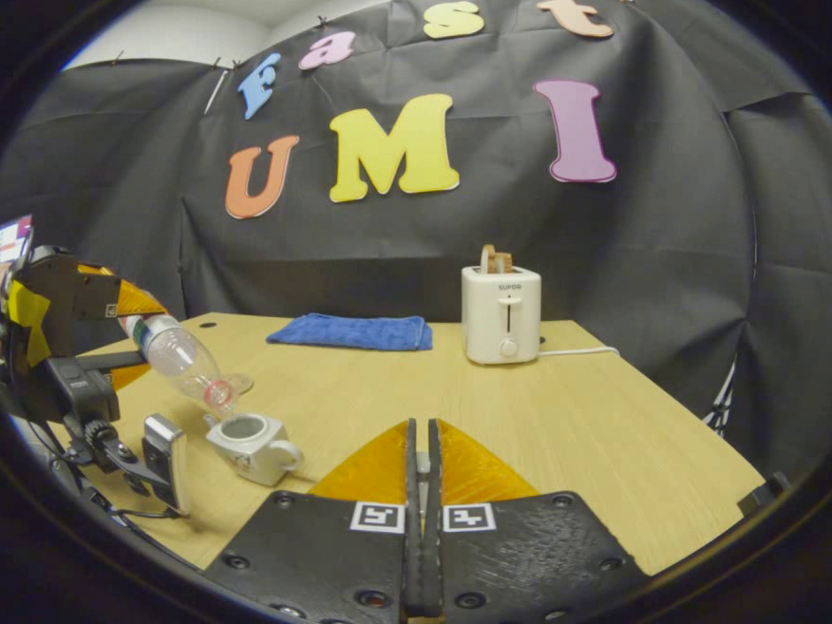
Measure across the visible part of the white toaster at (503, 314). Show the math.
True size ~ 12.7 cm
Edge pixels: (462, 314), (539, 314)
Size in pixels = 539 - 462 = 77 px
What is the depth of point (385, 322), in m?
0.70
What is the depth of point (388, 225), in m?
0.73
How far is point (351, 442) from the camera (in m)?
0.27
